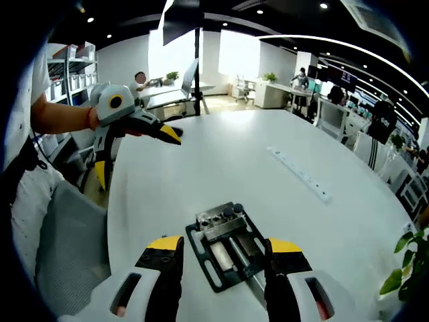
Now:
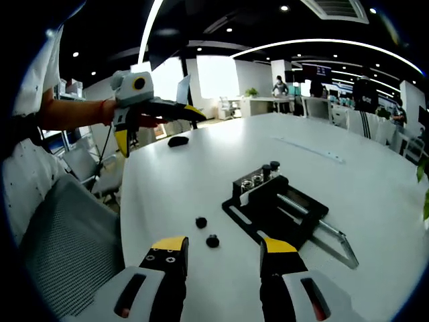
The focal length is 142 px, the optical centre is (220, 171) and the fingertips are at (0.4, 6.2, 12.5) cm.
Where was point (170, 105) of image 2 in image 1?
[148, 123]
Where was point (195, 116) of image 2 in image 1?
[169, 138]
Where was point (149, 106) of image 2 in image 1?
[128, 122]
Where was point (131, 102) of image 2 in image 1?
[110, 120]
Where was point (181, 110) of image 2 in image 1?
[157, 130]
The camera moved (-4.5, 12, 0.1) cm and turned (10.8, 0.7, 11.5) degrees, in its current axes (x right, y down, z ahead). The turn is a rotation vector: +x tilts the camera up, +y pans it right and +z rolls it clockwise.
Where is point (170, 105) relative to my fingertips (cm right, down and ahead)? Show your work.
In image 1: (148, 123)
Lens distortion: too large to triangulate
Estimated depth ≈ 24.1 cm
Right of the camera ≈ -9.6 cm
Down from the camera ≈ -12.6 cm
Offset = (right, down, depth) − fingertips = (-9.6, -12.6, 24.1) − (0.4, 6.2, 12.5) = (-10.0, -18.8, 11.6) cm
Is that point where the fingertips would close? no
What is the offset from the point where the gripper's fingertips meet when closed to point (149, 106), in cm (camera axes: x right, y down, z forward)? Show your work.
In image 1: (128, 122)
Lens distortion: too large to triangulate
Estimated depth ≈ 23.3 cm
Right of the camera ≈ -13.9 cm
Down from the camera ≈ -12.7 cm
Offset = (right, down, depth) − fingertips = (-13.9, -12.7, 23.3) − (0.4, 6.2, 12.5) = (-14.3, -18.9, 10.8) cm
Is that point where the fingertips would close? no
